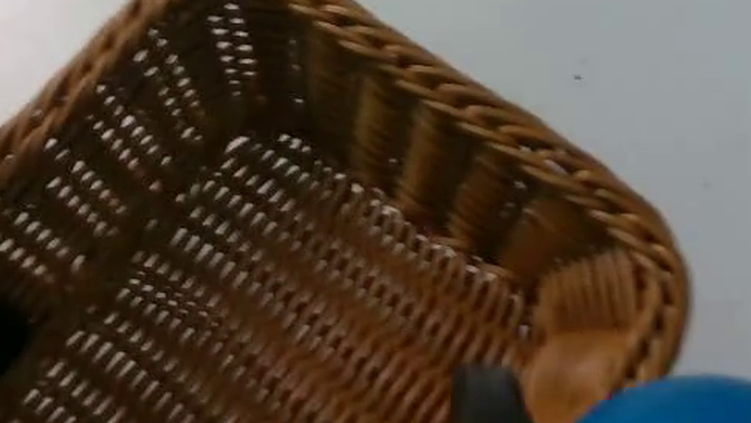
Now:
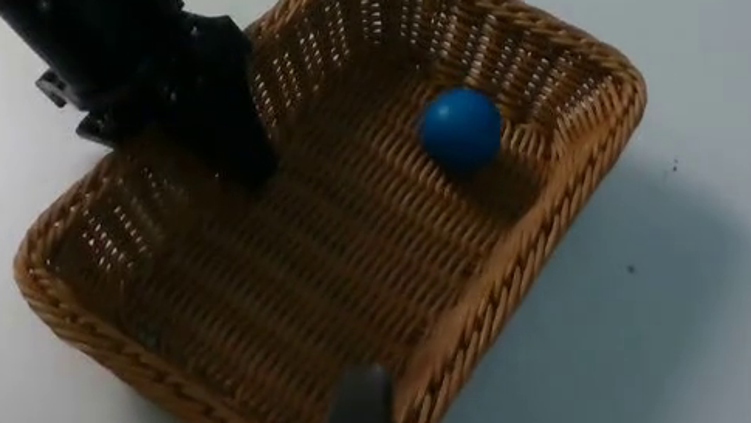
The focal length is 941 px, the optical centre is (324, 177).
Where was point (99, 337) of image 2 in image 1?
out of view
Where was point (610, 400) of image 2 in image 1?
out of view
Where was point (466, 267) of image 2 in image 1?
out of view
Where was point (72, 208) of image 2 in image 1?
out of view
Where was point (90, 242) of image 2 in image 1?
out of view
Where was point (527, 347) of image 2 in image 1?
out of view
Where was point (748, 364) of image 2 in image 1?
out of view
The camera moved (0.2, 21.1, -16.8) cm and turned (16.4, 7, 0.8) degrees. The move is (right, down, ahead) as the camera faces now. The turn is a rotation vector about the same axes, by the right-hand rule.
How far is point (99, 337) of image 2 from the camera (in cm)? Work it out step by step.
In image 1: out of view, so can't triangulate
Depth ≈ 39.6 cm
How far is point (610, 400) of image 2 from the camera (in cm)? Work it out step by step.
In image 1: out of view, so can't triangulate
Depth ≈ 45.7 cm
